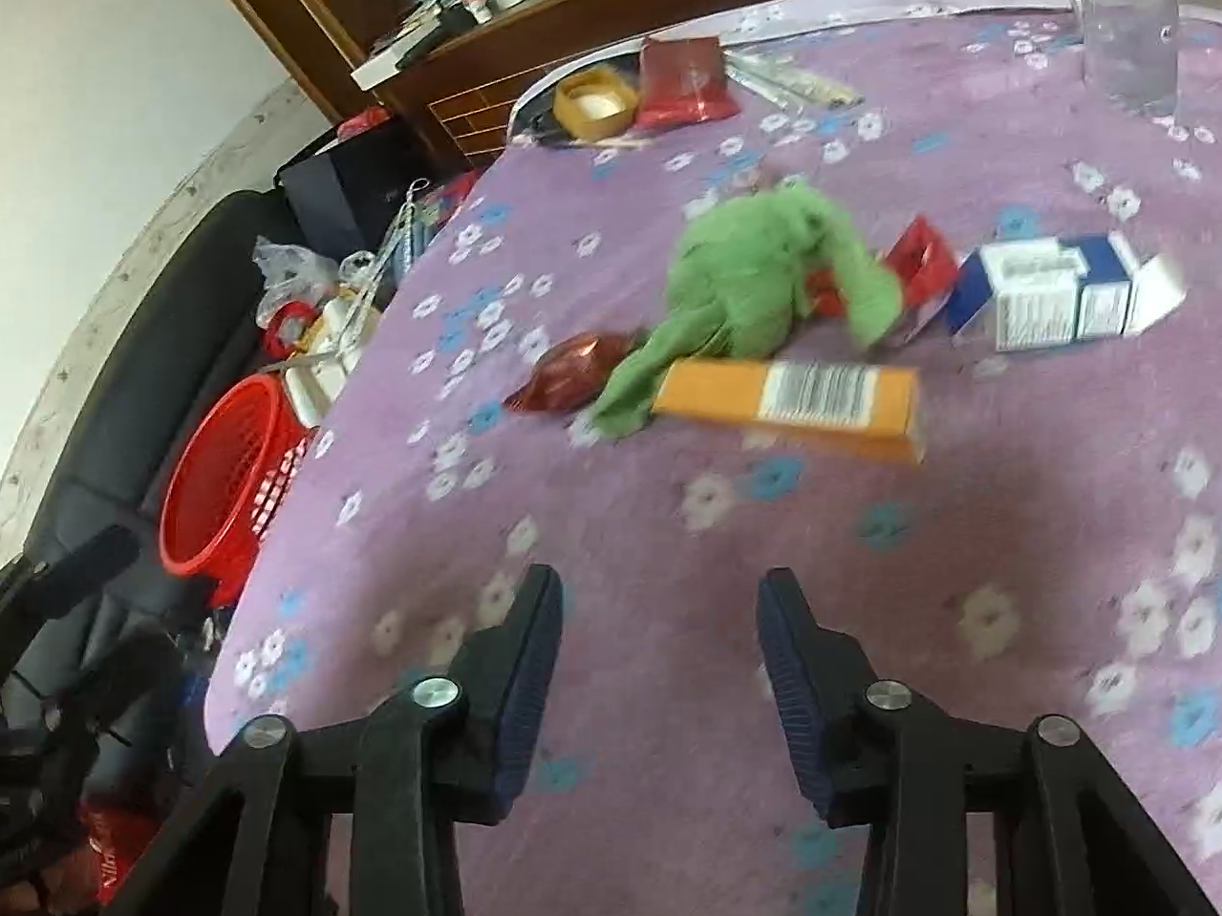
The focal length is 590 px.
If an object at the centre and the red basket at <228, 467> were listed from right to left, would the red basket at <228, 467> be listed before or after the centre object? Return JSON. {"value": "after"}
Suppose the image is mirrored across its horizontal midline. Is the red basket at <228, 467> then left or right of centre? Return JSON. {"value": "left"}
